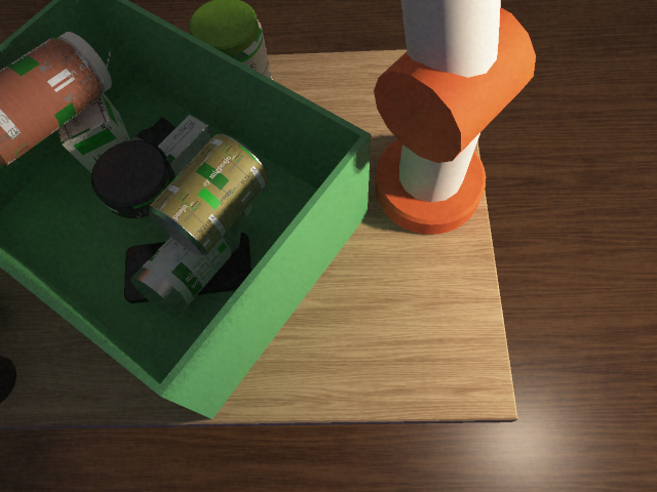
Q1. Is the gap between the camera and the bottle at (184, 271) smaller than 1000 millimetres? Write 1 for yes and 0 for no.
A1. 1

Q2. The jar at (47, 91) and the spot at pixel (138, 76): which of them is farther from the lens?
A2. The spot at pixel (138, 76)

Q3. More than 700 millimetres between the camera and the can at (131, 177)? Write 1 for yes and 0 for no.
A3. 0

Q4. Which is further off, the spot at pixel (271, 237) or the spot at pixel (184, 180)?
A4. The spot at pixel (271, 237)

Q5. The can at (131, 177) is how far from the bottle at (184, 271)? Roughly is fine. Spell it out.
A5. One hundred eighteen millimetres

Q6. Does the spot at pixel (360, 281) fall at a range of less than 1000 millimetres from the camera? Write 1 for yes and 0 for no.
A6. 1

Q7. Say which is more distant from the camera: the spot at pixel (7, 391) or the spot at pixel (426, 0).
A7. The spot at pixel (7, 391)

